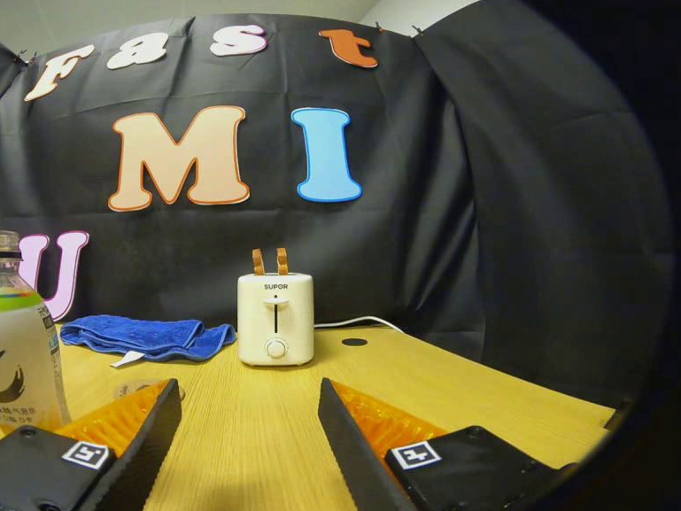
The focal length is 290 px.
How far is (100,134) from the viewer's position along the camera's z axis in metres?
0.544

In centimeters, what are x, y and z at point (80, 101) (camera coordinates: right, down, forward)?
(-78.8, -61.9, 50.2)

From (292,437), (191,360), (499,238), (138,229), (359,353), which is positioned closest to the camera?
(292,437)

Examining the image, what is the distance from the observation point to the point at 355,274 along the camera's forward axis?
726mm

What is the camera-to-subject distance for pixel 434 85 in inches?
30.62

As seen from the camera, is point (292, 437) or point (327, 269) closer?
point (292, 437)

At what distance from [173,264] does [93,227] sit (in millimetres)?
277

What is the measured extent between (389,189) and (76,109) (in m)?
1.033

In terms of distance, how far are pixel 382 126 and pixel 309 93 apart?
236 millimetres

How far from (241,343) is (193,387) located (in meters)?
0.125

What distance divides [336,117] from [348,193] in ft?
0.852

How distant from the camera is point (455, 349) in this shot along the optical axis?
748 millimetres

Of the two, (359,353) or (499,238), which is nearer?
(359,353)

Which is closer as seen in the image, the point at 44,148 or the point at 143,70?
the point at 44,148

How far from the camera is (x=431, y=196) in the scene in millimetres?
769

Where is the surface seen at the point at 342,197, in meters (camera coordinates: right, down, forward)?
(0.010, -0.168, 0.718)

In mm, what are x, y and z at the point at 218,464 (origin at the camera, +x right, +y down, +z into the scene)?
(-88, 211, 169)

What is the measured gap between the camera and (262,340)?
425 mm

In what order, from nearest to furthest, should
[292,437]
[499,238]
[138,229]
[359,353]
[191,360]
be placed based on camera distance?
[292,437]
[191,360]
[359,353]
[138,229]
[499,238]

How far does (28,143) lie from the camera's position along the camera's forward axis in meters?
0.432

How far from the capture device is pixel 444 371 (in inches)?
16.03

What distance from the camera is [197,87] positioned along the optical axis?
0.637 meters

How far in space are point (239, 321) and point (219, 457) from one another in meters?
0.279
